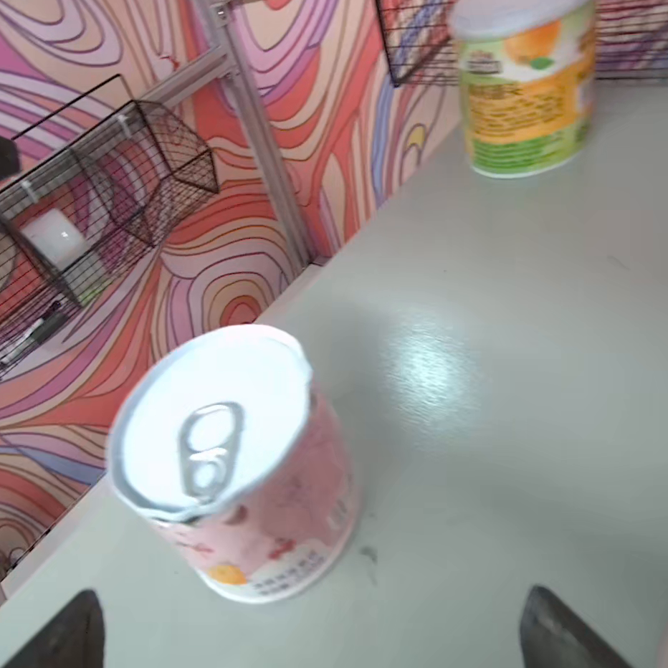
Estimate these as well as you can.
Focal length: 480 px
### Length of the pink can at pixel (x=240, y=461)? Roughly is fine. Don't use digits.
Ten centimetres

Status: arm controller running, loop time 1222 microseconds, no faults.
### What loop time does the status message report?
1222 microseconds

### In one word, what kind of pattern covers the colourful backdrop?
Swirls

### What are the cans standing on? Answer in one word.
Table

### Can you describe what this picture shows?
A pink can with a pull-tab lid and a green and orange can stand on a grey surface, with wire baskets and a colourful patterned backdrop behind them.

